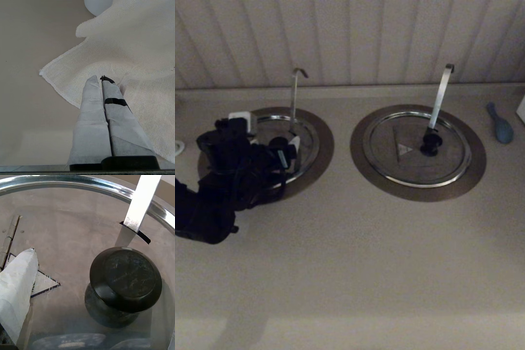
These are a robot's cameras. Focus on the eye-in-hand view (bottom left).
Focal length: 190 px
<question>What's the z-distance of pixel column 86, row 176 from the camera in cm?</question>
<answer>approximately 19.0 cm</answer>
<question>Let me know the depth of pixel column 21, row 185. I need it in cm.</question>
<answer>approximately 18.0 cm</answer>
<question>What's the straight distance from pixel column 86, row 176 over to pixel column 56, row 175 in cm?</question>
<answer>approximately 3.0 cm</answer>
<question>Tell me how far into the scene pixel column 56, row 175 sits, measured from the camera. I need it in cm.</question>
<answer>approximately 18.5 cm</answer>
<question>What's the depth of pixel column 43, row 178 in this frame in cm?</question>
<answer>approximately 18.4 cm</answer>
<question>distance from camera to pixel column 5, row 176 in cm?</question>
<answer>approximately 17.4 cm</answer>
